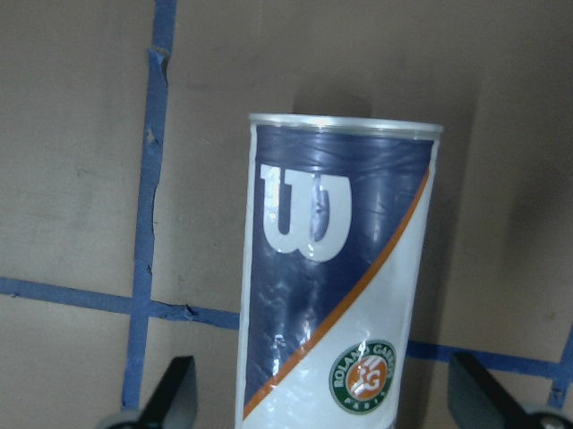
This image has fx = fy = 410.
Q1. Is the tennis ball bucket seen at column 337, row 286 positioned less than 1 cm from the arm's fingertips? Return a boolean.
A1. False

